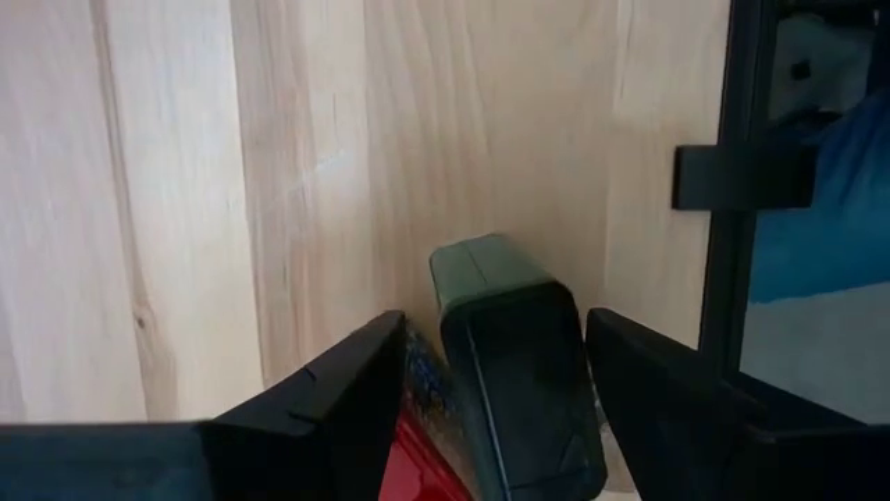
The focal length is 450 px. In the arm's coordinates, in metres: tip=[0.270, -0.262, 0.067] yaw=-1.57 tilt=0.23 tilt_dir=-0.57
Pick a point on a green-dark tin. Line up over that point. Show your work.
Green-dark tin: pixel (508, 363)
Where the gripper would land: (490, 333)
Offset right in the picture ≈ 0.002 m
Offset up in the picture ≈ -0.003 m
Picture right, in the arm's axes = (cos(yaw), sin(yaw)) = (cos(-1.57), sin(-1.57)) = (0.001, -1.000)
Picture up, in the arm's axes = (-sin(yaw), cos(yaw)) = (1.000, 0.001)
Move = offset right * picture right + offset up * picture up = 0.002 * (0.001, -1.000) + (-0.003) * (1.000, 0.001) = (-0.003, -0.002) m
Target = tip + move = (0.270, -0.262) + (-0.003, -0.002) = (0.267, -0.264) m
Distance to move = sqrt((-0.003)^2 + (-0.002)^2) = 0.004 m
Lined up to begin with (within 0.02 m)? 0.004 < 0.02, so yes
